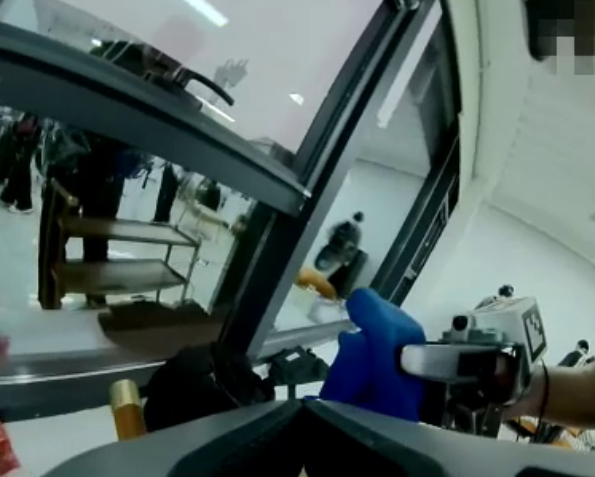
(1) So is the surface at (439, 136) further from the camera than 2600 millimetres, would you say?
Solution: no
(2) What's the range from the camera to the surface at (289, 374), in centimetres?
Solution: roughly 89.5 centimetres
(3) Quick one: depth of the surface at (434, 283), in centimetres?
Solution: roughly 275.5 centimetres
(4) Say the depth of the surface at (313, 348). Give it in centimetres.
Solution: roughly 130.5 centimetres
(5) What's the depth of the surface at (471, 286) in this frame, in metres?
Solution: roughly 2.799 metres
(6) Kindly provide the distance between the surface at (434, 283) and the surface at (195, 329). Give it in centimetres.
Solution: roughly 287.7 centimetres
